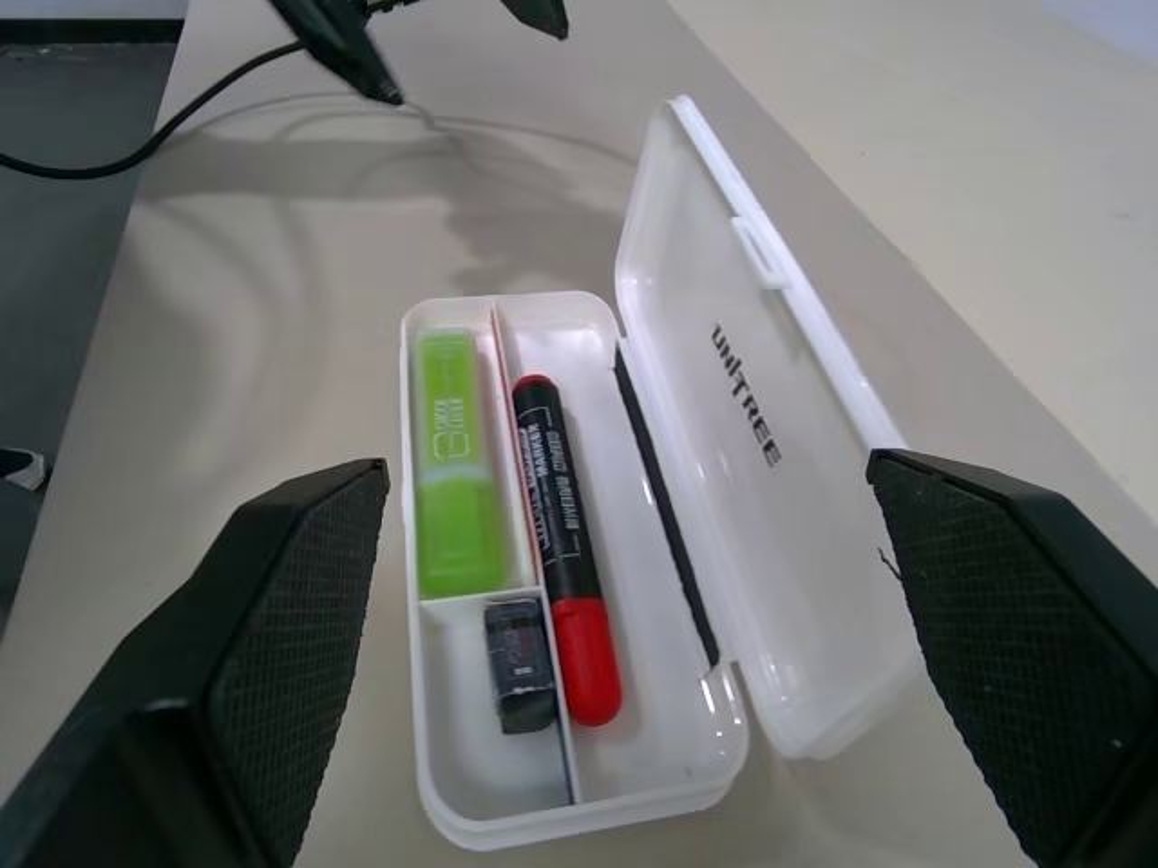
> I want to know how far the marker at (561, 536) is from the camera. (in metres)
It's 0.214 m away.
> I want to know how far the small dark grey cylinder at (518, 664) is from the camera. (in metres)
It's 0.187 m away.
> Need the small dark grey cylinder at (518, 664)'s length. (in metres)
I make the small dark grey cylinder at (518, 664) about 0.035 m.
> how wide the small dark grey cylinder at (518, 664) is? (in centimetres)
Around 1.6 cm across.
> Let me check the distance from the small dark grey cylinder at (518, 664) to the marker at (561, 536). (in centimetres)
About 4.2 cm apart.
